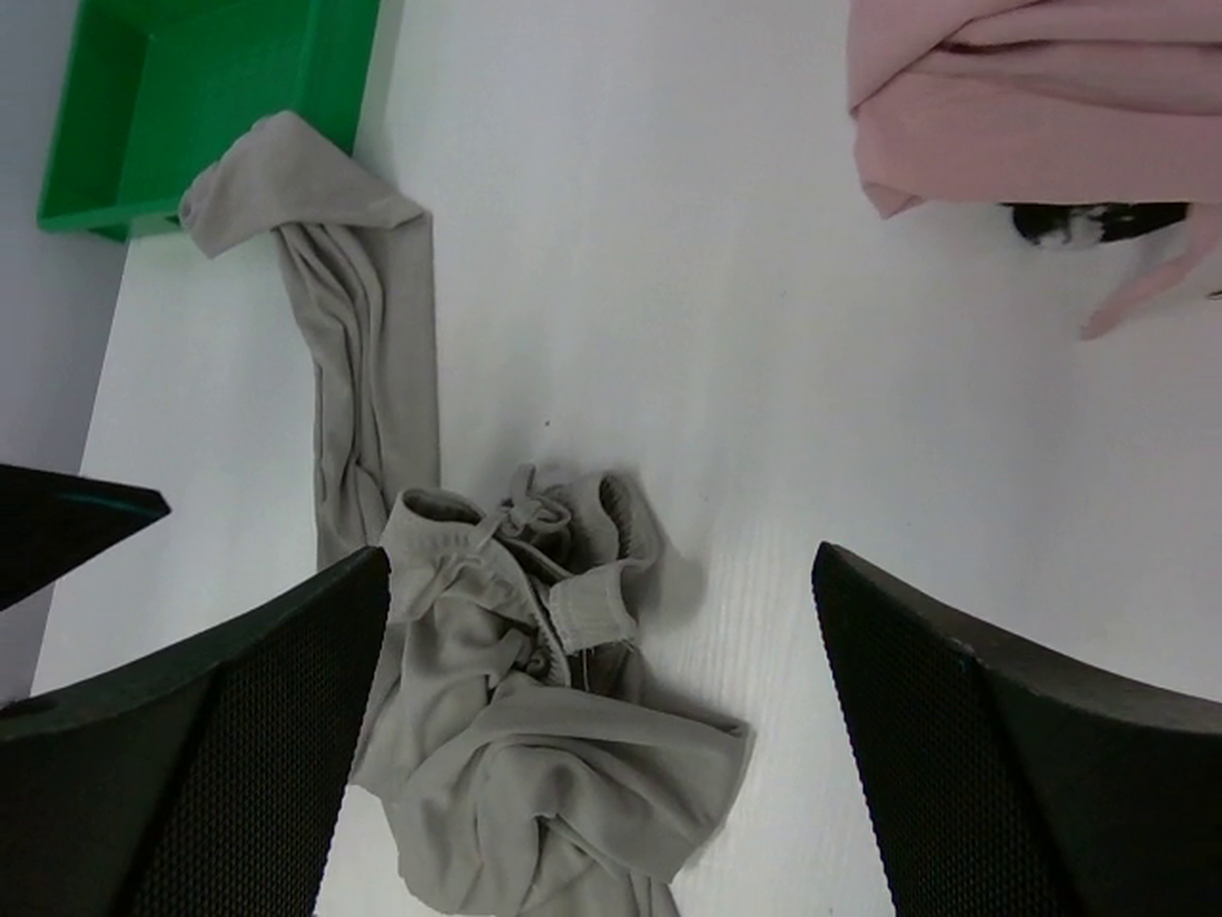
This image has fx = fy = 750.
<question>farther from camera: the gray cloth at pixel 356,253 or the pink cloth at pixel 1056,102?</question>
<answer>The gray cloth</answer>
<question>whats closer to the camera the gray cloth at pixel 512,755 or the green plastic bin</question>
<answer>The gray cloth</answer>
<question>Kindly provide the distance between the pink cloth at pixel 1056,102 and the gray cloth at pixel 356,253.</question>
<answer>Approximately 43.7 cm</answer>
